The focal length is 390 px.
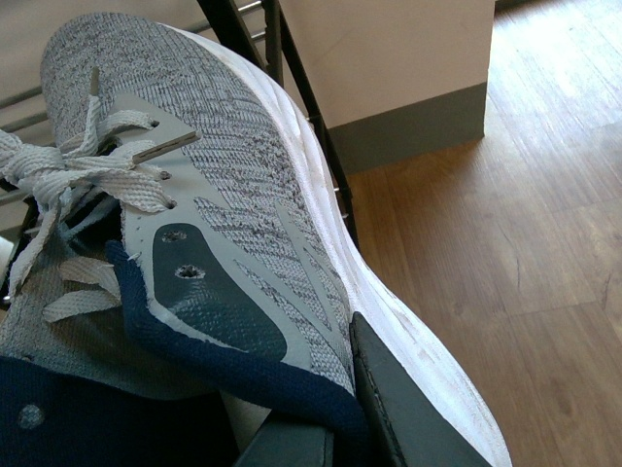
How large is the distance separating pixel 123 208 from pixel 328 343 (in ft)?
0.183

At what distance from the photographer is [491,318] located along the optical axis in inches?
21.39

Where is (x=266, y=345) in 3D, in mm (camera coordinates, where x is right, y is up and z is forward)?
(-8, -18, 66)

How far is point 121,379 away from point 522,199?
25.36 inches

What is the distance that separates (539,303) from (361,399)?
22.02 inches

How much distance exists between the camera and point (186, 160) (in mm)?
103

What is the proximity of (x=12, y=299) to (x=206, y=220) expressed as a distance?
7.3 centimetres

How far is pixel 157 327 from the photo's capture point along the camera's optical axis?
2.48 inches

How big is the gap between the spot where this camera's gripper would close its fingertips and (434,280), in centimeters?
52.4

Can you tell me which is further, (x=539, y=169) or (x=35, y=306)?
(x=539, y=169)

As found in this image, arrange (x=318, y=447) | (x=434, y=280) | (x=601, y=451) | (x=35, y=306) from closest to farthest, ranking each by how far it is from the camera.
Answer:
(x=318, y=447) → (x=35, y=306) → (x=601, y=451) → (x=434, y=280)

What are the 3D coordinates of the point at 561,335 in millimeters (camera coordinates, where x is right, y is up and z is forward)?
(333, -129, 511)

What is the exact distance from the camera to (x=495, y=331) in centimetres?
53.5

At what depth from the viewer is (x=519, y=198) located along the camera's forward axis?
0.619 metres

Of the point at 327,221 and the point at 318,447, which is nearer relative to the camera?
the point at 318,447

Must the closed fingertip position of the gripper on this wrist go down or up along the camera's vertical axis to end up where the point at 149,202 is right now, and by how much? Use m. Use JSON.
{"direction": "up", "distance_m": 0.031}

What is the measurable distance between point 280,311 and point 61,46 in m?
0.157

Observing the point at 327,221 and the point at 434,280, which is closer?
the point at 327,221

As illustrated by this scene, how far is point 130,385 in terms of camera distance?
0.397ft

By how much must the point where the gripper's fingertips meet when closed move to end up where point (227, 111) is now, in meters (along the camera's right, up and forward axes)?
(-0.034, 0.063, 0.022)

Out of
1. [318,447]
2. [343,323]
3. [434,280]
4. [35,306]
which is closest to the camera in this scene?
[318,447]

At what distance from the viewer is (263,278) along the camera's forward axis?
0.258ft

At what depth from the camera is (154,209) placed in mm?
88

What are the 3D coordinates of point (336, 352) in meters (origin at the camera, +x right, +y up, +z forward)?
(0.005, -0.022, 0.074)

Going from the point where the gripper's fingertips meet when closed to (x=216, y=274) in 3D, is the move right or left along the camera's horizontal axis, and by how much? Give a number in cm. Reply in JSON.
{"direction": "left", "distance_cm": 2.6}

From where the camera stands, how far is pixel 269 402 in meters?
0.061
